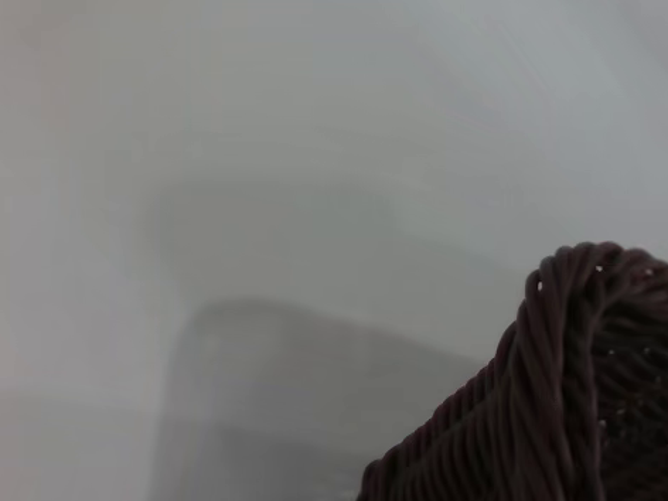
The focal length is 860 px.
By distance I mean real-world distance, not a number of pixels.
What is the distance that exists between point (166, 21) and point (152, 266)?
110mm

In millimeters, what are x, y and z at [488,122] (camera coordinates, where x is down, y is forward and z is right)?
(-58, 396, 70)

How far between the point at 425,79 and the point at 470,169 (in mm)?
47

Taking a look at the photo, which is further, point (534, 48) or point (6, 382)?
point (534, 48)

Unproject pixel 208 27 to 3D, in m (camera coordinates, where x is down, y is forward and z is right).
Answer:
(-0.090, 0.350, -0.051)

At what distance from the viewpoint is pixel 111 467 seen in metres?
0.254

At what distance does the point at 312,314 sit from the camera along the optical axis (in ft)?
1.003

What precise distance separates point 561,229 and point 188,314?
0.592 feet

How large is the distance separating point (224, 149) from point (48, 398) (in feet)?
0.382

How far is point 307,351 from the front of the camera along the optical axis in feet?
0.977

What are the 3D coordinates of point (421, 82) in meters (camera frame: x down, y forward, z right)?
(-0.075, 0.388, 0.039)

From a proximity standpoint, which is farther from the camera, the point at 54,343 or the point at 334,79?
the point at 334,79

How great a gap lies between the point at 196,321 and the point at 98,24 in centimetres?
12.4

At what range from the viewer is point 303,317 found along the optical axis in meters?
0.304

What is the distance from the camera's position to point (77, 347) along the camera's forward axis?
264 mm

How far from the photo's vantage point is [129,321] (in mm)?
274

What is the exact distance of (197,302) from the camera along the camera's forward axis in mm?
288

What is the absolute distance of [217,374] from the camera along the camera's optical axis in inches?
11.01

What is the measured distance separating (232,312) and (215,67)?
0.106 metres

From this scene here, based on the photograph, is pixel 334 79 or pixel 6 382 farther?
pixel 334 79

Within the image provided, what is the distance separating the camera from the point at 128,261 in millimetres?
284
